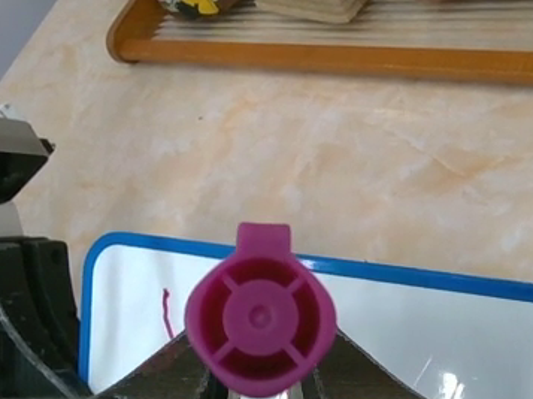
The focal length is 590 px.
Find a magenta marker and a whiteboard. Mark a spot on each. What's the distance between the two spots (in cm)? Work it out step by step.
Magenta marker: at (259, 317), depth ≈ 7.3 cm
Whiteboard: at (471, 341), depth ≈ 18.8 cm
Gap in the image plane ≈ 7.0 cm
Depth gap = 18.8 − 7.3 = 11.5 cm
Distance = √(gap in the image plane² + depth gap²) = √(7.0² + 11.5²) = 13.5 cm
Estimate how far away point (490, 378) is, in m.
0.185
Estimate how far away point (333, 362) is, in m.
0.093
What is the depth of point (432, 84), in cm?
42.2
